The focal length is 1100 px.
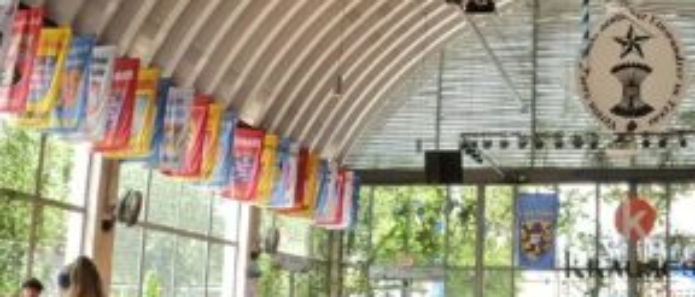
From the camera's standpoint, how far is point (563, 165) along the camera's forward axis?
900 inches

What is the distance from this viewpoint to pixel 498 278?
2305 cm

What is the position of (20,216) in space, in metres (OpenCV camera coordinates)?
(-4.14, 0.88, 15.03)

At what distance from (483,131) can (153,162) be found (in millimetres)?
9487

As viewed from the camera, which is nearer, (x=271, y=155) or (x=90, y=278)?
(x=90, y=278)

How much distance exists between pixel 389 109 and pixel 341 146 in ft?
5.29

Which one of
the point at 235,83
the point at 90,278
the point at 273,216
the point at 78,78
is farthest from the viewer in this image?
the point at 273,216

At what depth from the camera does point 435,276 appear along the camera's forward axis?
76.8ft

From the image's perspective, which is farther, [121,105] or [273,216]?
[273,216]

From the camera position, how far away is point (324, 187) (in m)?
21.9

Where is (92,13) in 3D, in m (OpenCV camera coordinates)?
(-3.13, -1.69, 14.54)

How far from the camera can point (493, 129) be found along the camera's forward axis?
23.3 m

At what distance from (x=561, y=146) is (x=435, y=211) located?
385cm

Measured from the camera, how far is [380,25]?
20450 mm

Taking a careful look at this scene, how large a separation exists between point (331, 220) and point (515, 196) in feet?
12.8

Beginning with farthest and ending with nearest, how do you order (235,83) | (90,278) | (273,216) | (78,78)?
(273,216) > (235,83) > (78,78) > (90,278)

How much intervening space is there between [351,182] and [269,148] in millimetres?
4705

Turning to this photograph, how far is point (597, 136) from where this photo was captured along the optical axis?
2118cm

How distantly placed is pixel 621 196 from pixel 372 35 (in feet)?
20.6

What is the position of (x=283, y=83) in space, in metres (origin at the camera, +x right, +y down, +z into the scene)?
(-1.08, -1.13, 19.60)

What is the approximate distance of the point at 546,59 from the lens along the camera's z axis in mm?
22933

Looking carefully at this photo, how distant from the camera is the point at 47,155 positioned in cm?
1566
